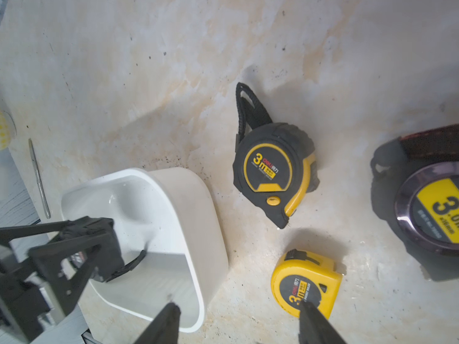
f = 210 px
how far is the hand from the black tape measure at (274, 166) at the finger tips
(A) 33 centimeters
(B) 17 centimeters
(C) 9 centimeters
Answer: C
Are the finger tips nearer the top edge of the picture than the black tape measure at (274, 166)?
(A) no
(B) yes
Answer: A
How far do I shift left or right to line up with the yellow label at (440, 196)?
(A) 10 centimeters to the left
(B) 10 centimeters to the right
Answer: B
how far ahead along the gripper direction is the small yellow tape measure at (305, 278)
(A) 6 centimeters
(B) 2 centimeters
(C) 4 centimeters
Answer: A
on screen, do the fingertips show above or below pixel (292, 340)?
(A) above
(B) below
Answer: A
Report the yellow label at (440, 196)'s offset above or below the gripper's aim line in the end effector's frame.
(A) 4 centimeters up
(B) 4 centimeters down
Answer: A
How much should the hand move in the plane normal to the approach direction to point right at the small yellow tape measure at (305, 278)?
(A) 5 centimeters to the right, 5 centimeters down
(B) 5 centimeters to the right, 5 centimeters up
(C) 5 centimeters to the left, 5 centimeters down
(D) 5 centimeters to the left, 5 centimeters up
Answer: A
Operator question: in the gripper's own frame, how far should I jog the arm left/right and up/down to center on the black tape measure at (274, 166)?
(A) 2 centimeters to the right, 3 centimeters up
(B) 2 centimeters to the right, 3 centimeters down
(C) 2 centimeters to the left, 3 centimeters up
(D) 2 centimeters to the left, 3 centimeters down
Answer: A
